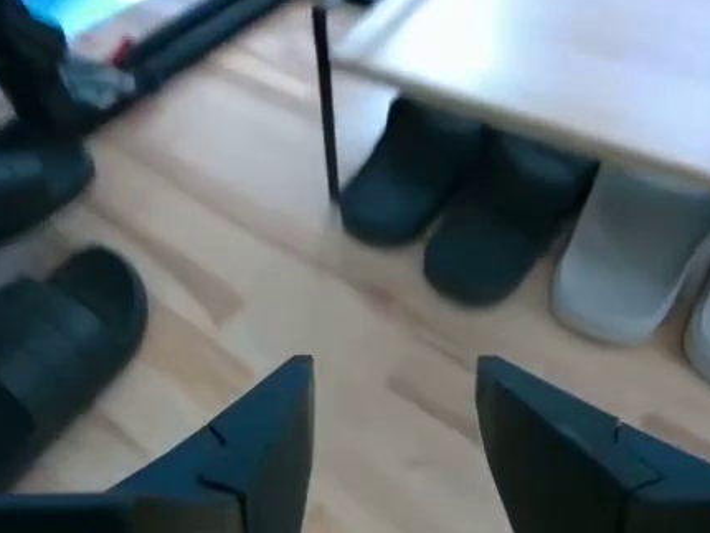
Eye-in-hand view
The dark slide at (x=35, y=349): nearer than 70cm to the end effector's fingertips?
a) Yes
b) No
a
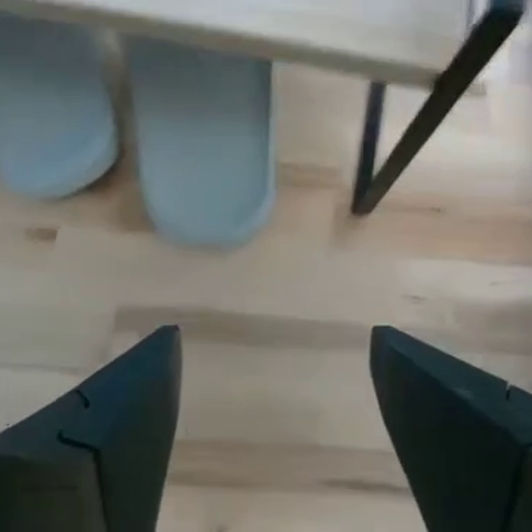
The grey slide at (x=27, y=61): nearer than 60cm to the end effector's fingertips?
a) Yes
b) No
a
